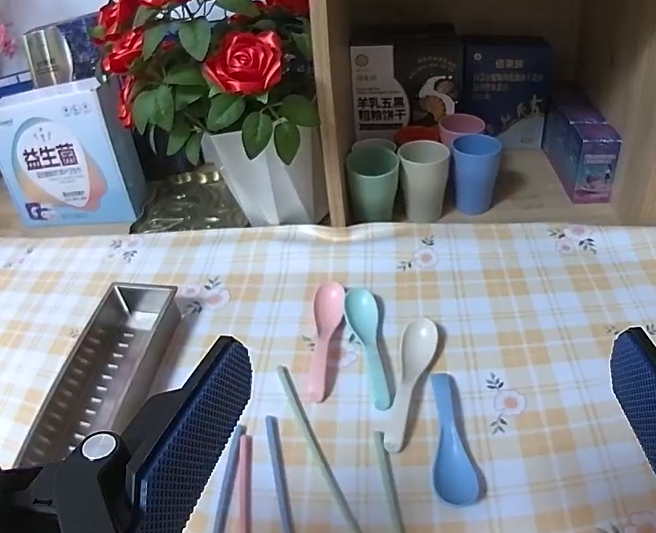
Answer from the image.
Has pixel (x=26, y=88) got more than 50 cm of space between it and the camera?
yes
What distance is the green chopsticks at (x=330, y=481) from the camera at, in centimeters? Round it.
39
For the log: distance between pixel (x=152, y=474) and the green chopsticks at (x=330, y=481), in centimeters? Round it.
34
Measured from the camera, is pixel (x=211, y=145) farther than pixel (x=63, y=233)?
no
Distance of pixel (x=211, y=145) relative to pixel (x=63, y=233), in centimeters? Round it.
40
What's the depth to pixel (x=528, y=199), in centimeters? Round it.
71
